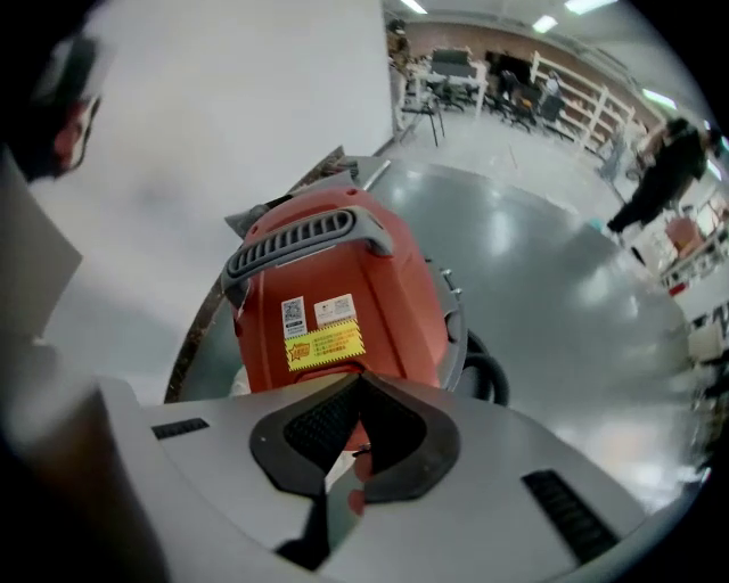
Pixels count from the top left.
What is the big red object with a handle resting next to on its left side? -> A white wall
Which is farther out, the point at (252, 364) or the point at (281, 210)? -> the point at (281, 210)
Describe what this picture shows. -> A gripper is in front of a red machine with a grey handle and several labels, in a room with a shiny grey floor, shelves, desks and people in the background.
Pick the nearer of the point at (498, 278) and the grey handle at (302, 240). -> the grey handle at (302, 240)
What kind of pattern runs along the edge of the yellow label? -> Black and yellow stripes
How far is the point at (281, 210) to the yellow sticker at (324, 341)? -> 157 millimetres
Which sits in front relative to the camera, the point at (515, 305) or the yellow sticker at (324, 341)? -> the yellow sticker at (324, 341)
